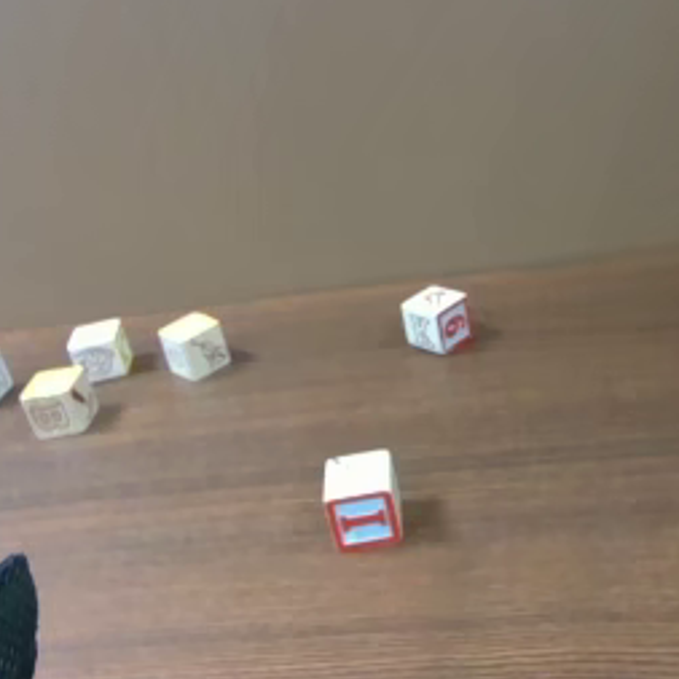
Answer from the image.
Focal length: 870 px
> Camera distance of the red-marked cube near column 360, row 484 in meters?
0.383
> Is the red-marked cube near column 360, row 484's width under 0.07m? (yes/no)
yes
